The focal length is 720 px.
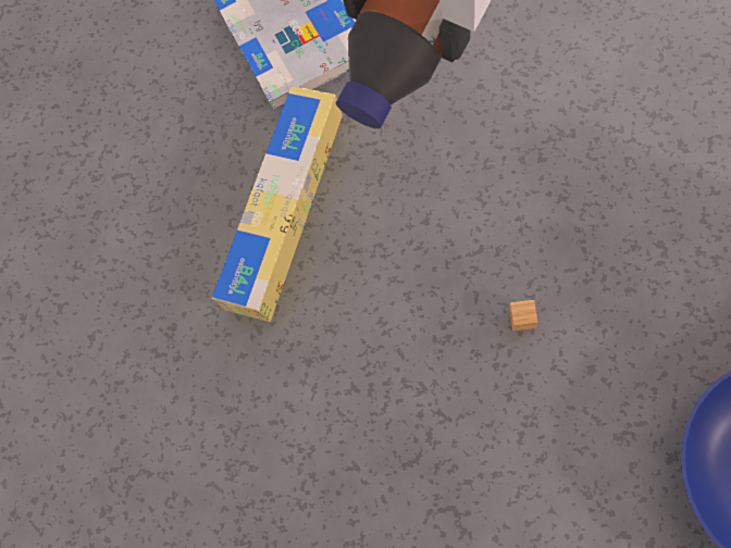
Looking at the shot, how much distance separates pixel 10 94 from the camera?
76.8cm

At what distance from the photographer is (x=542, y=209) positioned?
0.65 metres

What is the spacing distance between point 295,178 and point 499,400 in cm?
26.4

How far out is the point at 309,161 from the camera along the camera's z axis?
648 mm

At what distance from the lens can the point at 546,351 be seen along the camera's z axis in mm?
605

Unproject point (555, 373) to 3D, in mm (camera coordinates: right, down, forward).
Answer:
(159, 83, 598)

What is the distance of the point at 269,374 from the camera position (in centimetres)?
63.2

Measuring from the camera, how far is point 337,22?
0.72 m

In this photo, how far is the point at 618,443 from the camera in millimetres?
574

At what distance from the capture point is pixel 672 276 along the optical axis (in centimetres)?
61.0

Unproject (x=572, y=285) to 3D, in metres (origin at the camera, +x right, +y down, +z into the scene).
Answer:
(0.180, 0.010, 0.619)

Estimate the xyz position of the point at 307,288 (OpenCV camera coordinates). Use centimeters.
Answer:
(-5.3, 1.3, 65.3)

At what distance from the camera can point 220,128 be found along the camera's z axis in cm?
71.9
